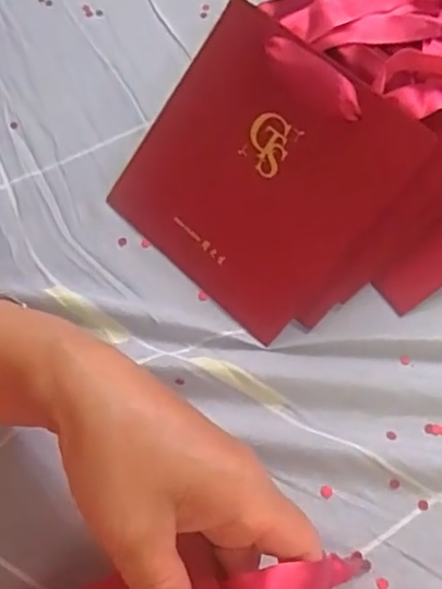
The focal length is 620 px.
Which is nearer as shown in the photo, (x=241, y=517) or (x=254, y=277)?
(x=241, y=517)

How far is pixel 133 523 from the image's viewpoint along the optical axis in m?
0.215

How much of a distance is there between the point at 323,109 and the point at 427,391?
16.0 centimetres

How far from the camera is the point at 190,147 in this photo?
1.216 ft

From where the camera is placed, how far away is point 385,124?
32.0cm

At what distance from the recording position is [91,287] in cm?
36.3

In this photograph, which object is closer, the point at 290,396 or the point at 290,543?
the point at 290,543

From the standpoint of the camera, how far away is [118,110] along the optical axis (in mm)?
429

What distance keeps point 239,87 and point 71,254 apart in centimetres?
13.5

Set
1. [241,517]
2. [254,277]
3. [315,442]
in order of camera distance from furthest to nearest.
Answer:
[254,277], [315,442], [241,517]

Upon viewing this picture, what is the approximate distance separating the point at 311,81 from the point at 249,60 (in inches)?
1.53

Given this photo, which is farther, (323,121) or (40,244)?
(40,244)

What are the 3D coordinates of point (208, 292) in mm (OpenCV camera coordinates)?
(-7, -1, 365)

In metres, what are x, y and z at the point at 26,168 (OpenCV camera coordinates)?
(-0.125, -0.080, 0.405)

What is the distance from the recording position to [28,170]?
40.4cm

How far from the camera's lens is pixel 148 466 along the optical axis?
0.219 metres

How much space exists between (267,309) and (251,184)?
2.73 inches

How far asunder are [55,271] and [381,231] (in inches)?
7.35

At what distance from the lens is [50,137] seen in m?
0.418

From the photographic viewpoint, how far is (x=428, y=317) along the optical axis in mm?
365

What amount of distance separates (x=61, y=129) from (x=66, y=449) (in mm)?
259

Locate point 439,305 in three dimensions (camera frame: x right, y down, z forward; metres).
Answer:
(0.129, 0.007, 0.371)

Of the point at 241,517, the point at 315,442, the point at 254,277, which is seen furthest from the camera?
the point at 254,277
